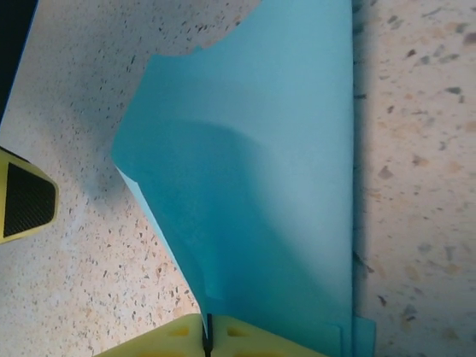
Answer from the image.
[request] Tell me how to nudge the arm so it's aiming right at the light-blue paper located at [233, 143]. Round it. Spell it out.
[reply] one centimetre right, then four centimetres up
[request] would 2 centimetres of forward travel leave the gripper short of the light-blue paper
True or false?
[reply] true
